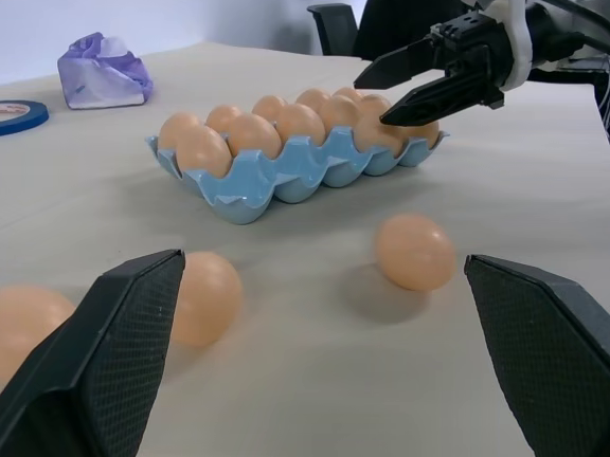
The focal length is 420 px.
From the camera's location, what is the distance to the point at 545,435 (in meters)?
0.071

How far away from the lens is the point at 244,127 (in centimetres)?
31.7

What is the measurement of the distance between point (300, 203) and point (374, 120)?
3.92 inches

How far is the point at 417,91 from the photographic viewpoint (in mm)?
319

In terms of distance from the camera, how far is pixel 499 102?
0.326m

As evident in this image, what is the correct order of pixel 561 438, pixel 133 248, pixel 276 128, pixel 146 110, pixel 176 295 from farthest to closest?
1. pixel 146 110
2. pixel 276 128
3. pixel 133 248
4. pixel 176 295
5. pixel 561 438

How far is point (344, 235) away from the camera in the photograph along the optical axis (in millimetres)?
282

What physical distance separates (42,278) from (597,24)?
400 mm

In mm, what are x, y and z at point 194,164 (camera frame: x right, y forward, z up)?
(-79, 294, 45)

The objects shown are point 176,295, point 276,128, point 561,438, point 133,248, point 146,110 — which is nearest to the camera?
point 561,438

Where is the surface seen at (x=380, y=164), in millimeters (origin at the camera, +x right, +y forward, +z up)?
(62, 350, 53)

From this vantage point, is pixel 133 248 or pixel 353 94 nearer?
pixel 133 248

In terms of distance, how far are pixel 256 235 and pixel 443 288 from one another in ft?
0.403

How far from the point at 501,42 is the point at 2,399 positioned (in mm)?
349

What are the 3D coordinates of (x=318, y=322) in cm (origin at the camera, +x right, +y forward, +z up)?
(0.6, 20.8, -4.7)

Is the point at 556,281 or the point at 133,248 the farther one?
the point at 133,248

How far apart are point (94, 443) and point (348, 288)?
18.1 cm

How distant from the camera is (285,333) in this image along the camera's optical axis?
0.200 m

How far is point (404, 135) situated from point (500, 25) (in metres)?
0.103

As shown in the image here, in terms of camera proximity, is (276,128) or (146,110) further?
(146,110)

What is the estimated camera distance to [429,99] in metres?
0.318

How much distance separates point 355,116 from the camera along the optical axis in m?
0.362

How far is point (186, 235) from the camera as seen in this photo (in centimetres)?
28.1
